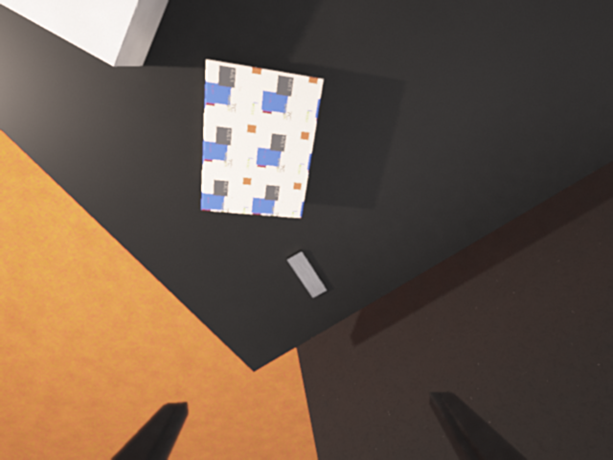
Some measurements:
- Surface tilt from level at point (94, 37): 0 degrees
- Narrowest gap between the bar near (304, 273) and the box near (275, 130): 7.2 cm
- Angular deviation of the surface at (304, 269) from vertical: 90 degrees
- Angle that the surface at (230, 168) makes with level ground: 0 degrees
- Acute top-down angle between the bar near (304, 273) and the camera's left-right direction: 62 degrees
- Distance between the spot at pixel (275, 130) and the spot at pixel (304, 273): 21.2 cm
